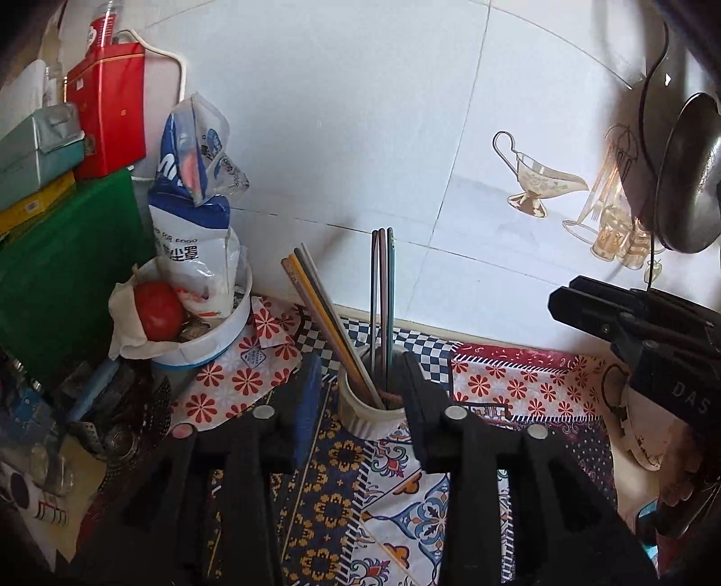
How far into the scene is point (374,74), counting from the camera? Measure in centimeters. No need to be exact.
~21 cm
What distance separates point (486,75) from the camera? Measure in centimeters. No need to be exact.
~19 cm
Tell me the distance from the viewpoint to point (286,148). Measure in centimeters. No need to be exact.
~27 cm
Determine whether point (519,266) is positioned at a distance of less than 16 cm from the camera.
no
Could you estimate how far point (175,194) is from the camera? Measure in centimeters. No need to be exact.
~19 cm
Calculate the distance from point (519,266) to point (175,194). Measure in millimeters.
~388 mm
